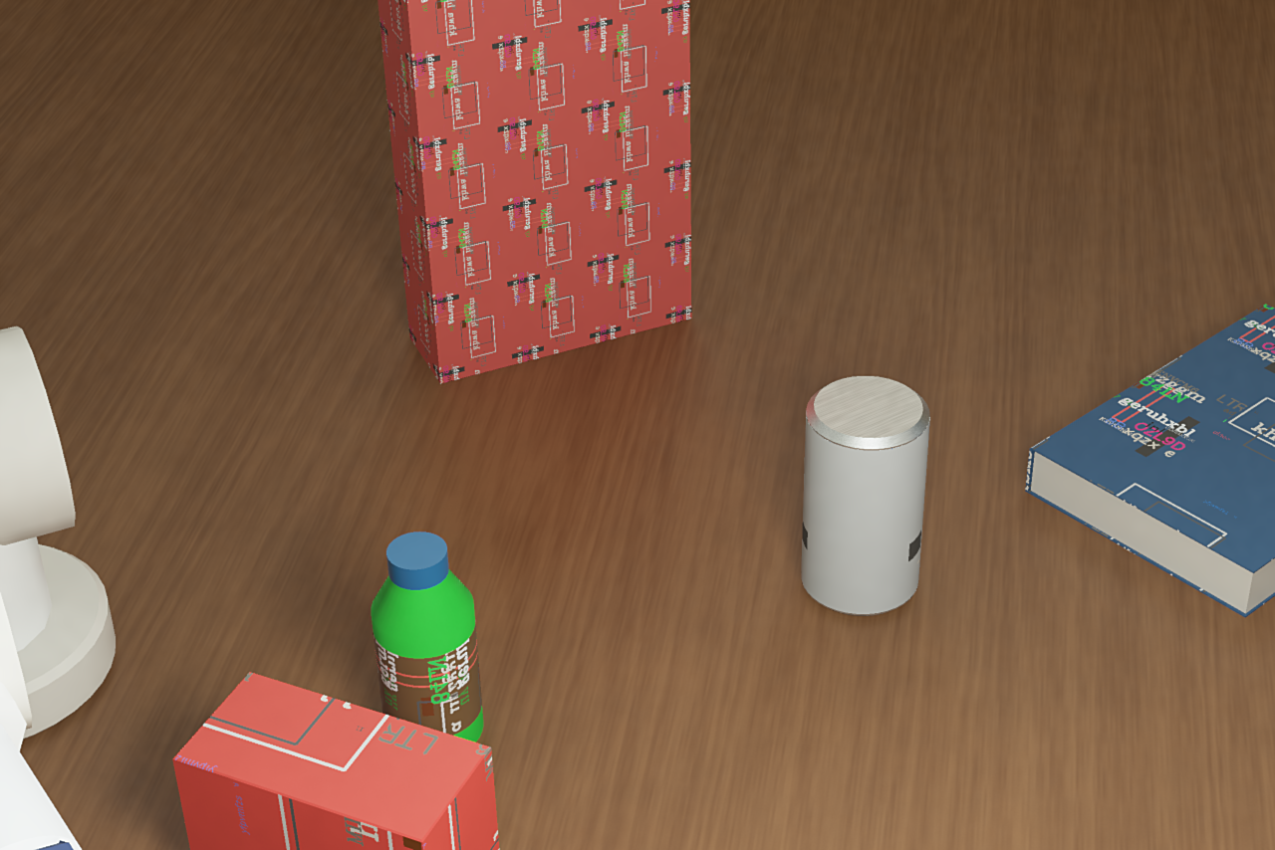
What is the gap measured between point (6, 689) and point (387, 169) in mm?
878

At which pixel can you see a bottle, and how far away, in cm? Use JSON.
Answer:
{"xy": [427, 640], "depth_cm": 108.8}

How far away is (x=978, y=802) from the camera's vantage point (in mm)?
1104

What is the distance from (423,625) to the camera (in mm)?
1087

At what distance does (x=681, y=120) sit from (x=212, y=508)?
37.7 centimetres

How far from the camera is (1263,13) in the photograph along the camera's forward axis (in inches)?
72.45

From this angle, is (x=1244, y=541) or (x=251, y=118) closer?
(x=1244, y=541)

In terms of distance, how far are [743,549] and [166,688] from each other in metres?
0.33

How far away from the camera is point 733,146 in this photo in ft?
5.47

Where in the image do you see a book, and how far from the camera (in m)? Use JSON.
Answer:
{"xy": [1181, 466], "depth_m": 1.275}

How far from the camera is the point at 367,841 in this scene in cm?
99.8

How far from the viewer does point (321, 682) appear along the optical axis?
1.19 metres

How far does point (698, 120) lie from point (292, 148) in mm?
313

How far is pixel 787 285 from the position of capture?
150.6 cm

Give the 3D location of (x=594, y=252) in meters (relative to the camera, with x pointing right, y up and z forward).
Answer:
(-0.028, 0.111, 1.410)

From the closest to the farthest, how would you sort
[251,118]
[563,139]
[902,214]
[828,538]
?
[828,538] < [563,139] < [902,214] < [251,118]

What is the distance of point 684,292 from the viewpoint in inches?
57.41

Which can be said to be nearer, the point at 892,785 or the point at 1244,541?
the point at 892,785

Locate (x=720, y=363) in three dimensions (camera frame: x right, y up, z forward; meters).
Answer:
(0.054, 0.040, 1.429)
